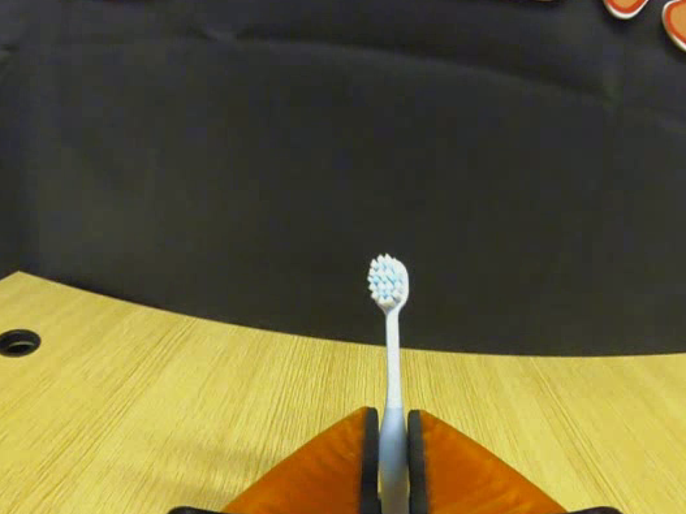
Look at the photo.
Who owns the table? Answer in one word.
Unknown

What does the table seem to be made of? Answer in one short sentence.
It seems to be made of wood or a wood-look material.

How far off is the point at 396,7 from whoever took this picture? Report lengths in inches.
11.7

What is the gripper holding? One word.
Toothbrush

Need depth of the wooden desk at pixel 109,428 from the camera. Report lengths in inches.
11.2

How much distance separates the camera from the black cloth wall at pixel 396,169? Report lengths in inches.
14.5

